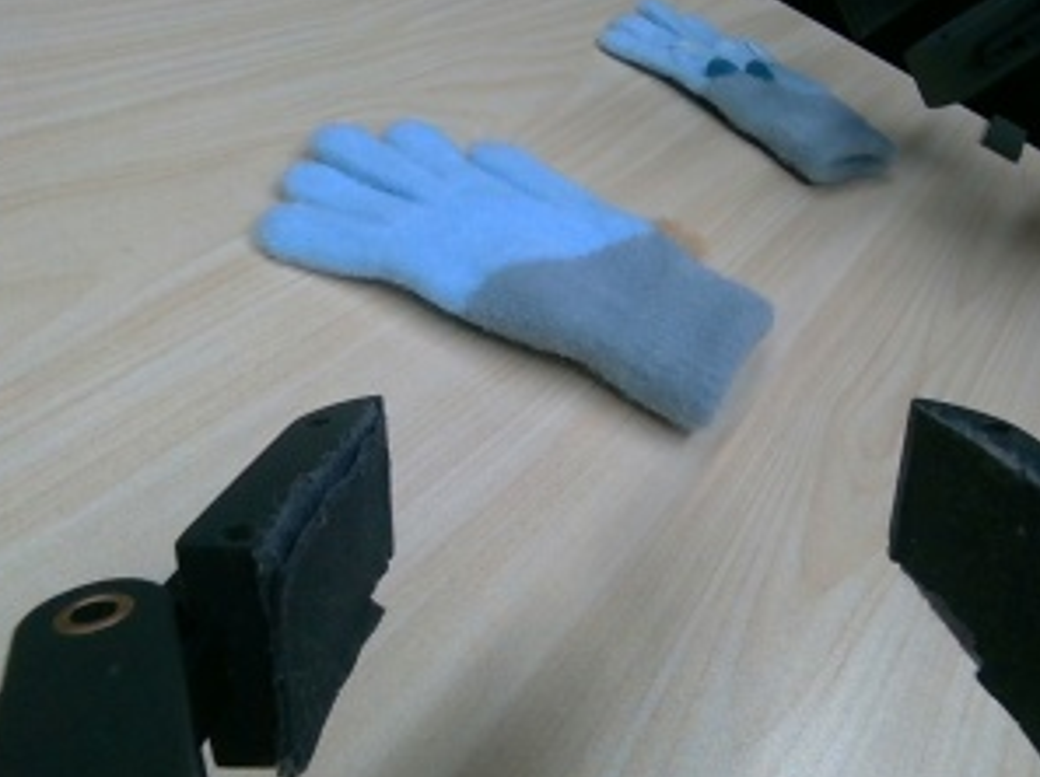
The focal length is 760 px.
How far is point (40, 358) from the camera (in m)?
0.152
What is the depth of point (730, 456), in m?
0.190
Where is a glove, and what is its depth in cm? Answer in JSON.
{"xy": [425, 215], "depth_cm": 20.1}
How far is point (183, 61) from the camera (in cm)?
23.0
